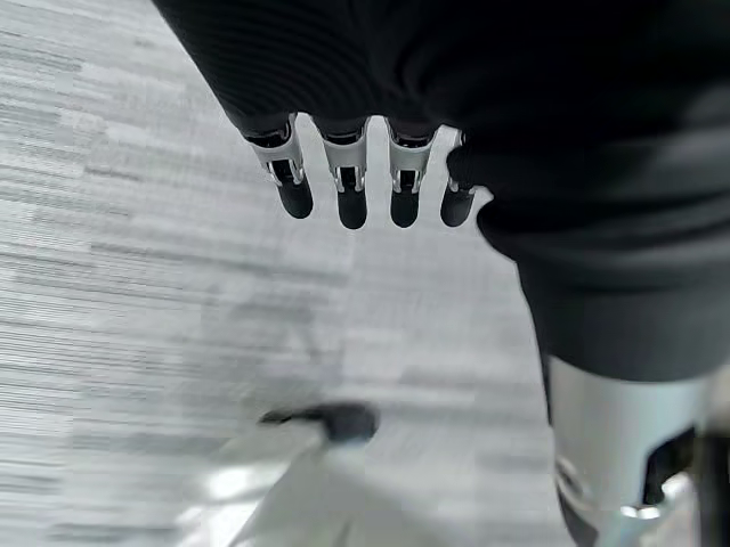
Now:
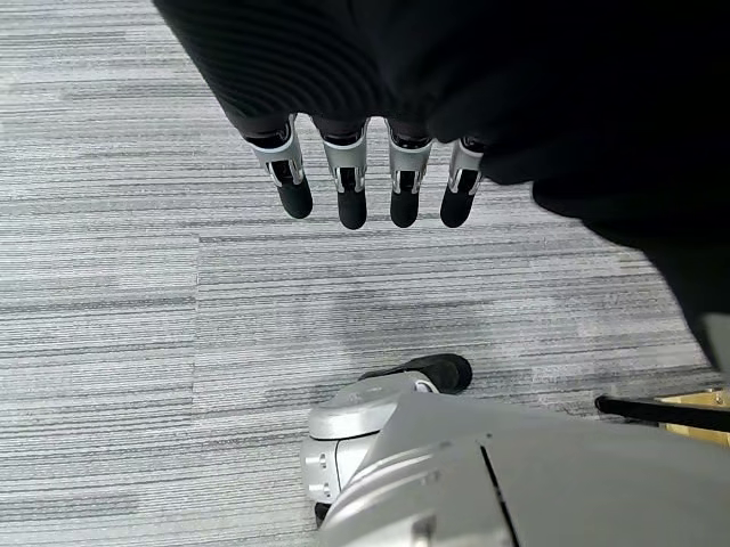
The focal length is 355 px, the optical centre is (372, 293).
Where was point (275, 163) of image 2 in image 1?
on the gripper
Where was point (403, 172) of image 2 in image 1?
on the gripper
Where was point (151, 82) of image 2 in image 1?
hidden
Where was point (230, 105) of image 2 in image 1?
on the gripper
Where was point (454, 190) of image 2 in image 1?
on the gripper
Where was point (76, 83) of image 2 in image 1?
hidden
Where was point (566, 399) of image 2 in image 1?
hidden
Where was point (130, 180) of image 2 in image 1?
hidden
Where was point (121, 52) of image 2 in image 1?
hidden
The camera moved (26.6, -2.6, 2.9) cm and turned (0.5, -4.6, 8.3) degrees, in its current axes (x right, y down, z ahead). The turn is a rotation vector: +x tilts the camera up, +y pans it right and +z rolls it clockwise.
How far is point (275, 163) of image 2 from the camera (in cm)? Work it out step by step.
In image 1: it moves with the camera, so can't triangulate
Depth ≈ 13.2 cm
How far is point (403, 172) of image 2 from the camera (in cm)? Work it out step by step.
In image 1: it moves with the camera, so can't triangulate
Depth ≈ 16.4 cm
